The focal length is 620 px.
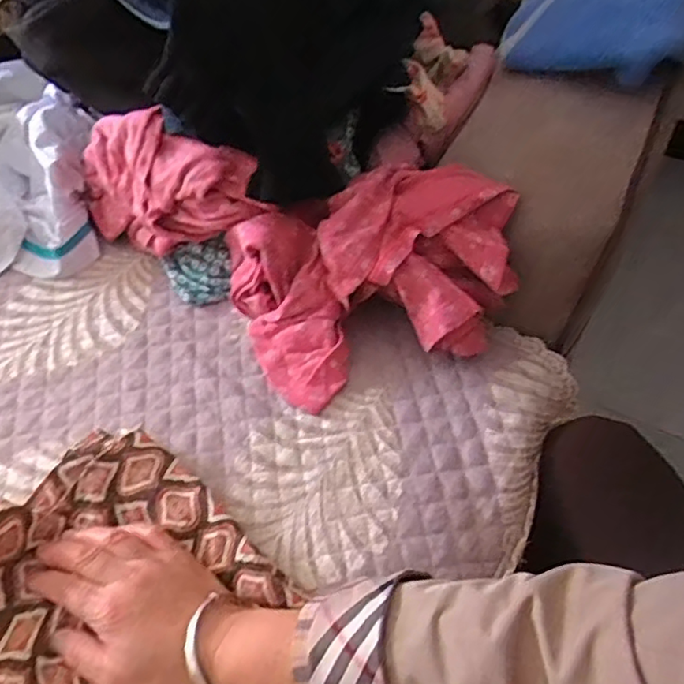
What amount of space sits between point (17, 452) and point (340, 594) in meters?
0.306

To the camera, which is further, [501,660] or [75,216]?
[75,216]

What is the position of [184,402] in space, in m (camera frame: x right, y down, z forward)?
(-0.139, 0.053, 0.542)

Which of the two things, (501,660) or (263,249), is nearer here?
(501,660)

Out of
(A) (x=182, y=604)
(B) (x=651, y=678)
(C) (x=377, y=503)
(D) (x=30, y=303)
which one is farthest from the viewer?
(D) (x=30, y=303)

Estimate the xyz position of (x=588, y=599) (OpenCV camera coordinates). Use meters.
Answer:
(0.121, 0.126, 0.305)

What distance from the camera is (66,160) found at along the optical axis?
677mm

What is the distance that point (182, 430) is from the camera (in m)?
0.525

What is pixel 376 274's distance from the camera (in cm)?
53.2

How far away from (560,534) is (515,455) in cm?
9.0

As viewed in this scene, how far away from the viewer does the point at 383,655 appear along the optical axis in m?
0.337

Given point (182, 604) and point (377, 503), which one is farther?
point (377, 503)

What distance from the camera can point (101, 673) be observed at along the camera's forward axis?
0.384m

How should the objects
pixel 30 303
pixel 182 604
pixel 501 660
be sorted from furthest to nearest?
pixel 30 303
pixel 182 604
pixel 501 660

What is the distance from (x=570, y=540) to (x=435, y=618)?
24.7cm

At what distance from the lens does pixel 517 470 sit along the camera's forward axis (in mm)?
508

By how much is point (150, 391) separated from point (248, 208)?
186 millimetres

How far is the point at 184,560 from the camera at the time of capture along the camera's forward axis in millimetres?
439

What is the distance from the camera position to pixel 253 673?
36.8 cm

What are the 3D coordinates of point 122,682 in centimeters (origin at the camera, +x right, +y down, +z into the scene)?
(-13.5, 20.9, 38.3)

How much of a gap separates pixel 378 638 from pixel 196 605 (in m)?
0.135

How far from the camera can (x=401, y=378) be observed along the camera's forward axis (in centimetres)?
56.3

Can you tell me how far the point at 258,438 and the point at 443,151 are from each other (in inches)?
14.55
